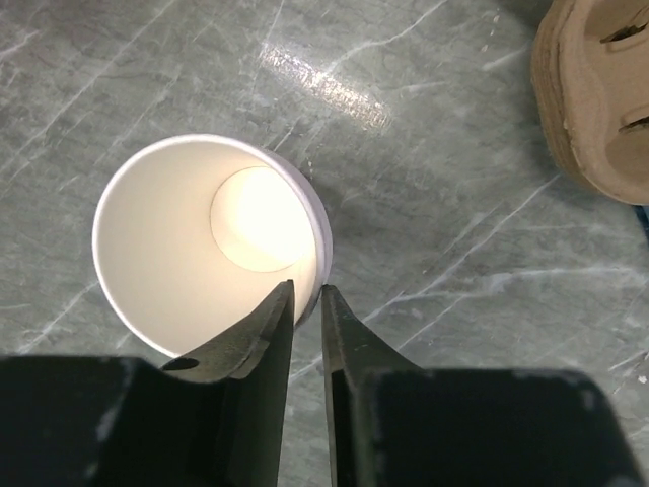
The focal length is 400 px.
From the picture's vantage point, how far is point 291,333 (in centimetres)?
14.4

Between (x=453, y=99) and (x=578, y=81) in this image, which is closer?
(x=578, y=81)

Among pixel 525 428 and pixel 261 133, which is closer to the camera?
pixel 525 428

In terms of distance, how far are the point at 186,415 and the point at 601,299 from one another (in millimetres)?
286

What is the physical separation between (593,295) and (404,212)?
134 mm

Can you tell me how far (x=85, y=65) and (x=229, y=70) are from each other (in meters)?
0.09

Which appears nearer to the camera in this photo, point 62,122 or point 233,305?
point 233,305

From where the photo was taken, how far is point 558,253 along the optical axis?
9.81 inches

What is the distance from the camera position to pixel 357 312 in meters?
0.27

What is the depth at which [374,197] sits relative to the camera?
251 millimetres

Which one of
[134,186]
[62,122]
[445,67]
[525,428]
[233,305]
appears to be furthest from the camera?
[62,122]

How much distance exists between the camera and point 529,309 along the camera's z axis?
25.9 centimetres

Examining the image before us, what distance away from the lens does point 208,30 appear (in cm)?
23.7

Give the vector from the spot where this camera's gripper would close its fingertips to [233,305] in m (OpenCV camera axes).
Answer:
(-0.038, 0.012, 0.046)

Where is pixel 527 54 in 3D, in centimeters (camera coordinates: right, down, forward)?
(11.7, -11.0, 22.5)

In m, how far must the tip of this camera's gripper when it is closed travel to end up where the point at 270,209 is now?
0.08

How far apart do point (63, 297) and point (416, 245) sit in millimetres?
256

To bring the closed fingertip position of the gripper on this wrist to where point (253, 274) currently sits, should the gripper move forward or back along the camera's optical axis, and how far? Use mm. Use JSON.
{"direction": "forward", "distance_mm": 71}

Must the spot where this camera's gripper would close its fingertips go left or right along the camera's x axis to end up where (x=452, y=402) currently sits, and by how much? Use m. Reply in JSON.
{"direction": "right", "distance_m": 0.016}

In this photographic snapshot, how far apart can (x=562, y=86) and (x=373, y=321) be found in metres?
0.17

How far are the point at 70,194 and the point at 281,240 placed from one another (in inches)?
6.37

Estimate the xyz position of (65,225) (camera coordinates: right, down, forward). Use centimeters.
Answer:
(-18.0, -1.4, 27.5)

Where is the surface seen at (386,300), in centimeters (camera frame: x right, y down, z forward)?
(4.3, 3.7, 26.7)

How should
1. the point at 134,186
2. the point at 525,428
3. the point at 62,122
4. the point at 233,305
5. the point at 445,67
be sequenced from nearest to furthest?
the point at 525,428
the point at 134,186
the point at 233,305
the point at 445,67
the point at 62,122

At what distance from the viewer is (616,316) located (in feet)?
0.84

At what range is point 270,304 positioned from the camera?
0.12 metres

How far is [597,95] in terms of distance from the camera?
0.17 metres
